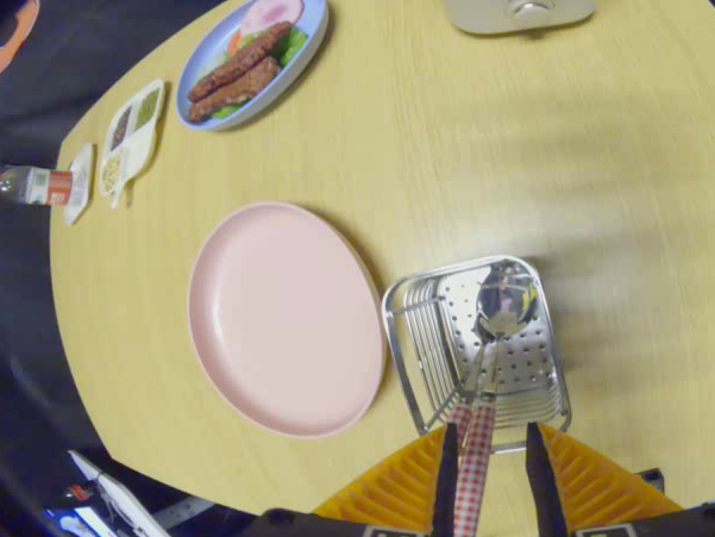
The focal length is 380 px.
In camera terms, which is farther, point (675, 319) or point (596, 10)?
point (596, 10)

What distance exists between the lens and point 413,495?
3.61 inches

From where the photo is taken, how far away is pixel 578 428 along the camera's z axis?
0.217 m

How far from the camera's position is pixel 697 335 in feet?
0.592

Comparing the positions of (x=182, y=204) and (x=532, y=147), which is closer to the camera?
(x=532, y=147)

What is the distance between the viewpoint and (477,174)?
25.9 centimetres

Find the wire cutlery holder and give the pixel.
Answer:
(475, 347)

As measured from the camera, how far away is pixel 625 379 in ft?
0.669

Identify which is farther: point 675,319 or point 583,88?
point 583,88

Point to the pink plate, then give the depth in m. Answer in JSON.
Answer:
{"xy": [281, 317], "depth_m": 0.325}

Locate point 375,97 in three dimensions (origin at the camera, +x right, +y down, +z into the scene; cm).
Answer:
(0.4, -16.6, 30.0)

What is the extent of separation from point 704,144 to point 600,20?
0.161m

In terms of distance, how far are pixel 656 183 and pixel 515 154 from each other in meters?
0.106

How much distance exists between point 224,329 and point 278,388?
3.26 inches

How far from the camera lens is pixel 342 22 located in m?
0.326

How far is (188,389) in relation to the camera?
1.299ft

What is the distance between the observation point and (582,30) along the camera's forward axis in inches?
8.78

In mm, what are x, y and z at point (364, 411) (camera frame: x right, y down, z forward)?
(-2, 119, 268)

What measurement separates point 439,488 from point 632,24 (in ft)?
1.296
